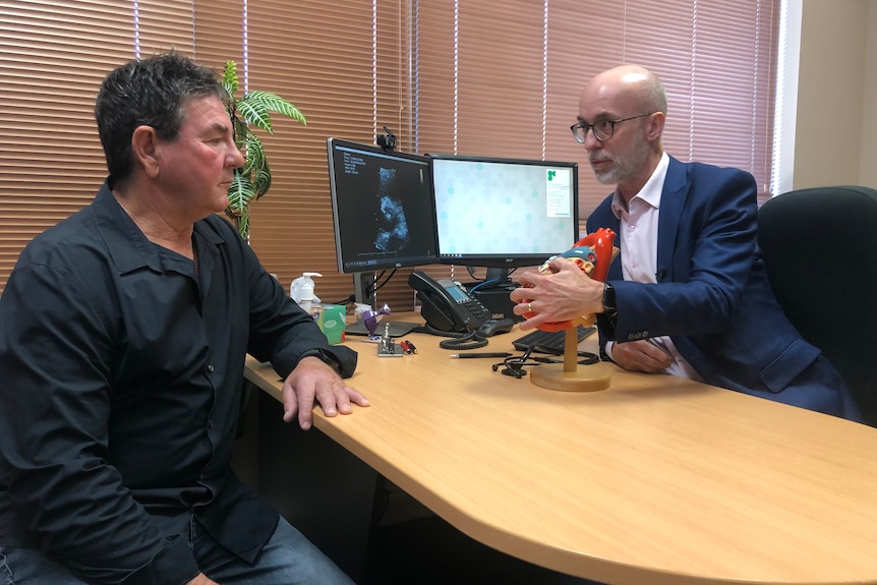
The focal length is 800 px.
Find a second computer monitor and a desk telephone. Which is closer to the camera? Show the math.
Second computer monitor: at (504, 210), depth ≈ 247.9 cm
Desk telephone: at (448, 304), depth ≈ 203.6 cm
Depths: 203.6 < 247.9
Answer: desk telephone
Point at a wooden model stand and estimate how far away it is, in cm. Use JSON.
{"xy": [572, 369], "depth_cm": 156.6}
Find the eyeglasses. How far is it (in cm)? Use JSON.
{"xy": [599, 128], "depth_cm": 185.3}
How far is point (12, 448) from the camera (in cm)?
122.4
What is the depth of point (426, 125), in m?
2.652
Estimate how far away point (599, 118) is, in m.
1.843
